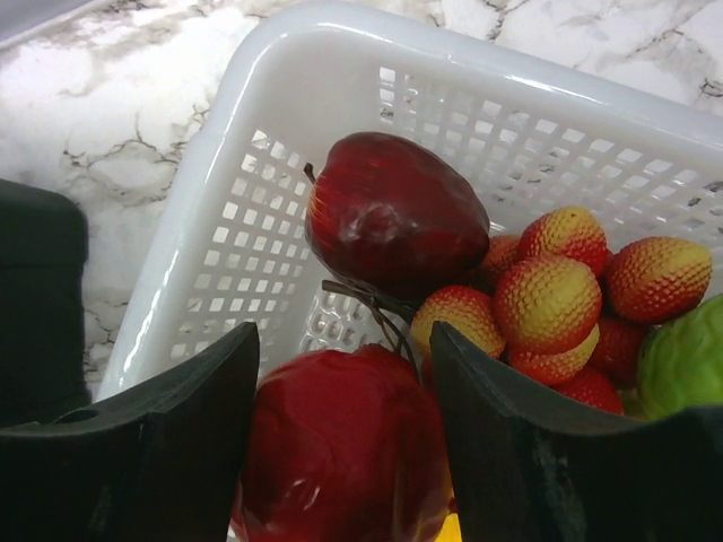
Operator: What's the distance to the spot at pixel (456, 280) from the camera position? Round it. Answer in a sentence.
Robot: The spot at pixel (456, 280) has a depth from the camera of 19 cm.
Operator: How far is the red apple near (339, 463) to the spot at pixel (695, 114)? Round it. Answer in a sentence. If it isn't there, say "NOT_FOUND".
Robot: The vector from the red apple near (339, 463) to the spot at pixel (695, 114) has a length of 15 cm.
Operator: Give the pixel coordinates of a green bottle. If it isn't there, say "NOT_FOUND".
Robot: NOT_FOUND
